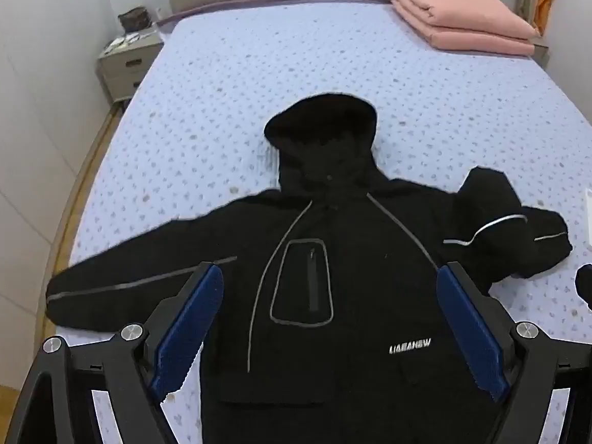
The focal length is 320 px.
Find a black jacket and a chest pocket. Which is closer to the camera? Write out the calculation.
Black jacket: pixel (337, 383), depth ≈ 41.9 cm
Chest pocket: pixel (303, 300), depth ≈ 52.6 cm
Comparison: 41.9 < 52.6
Closer to the camera: black jacket
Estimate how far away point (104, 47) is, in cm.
146.2
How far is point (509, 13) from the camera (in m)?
1.242
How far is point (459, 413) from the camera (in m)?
0.384
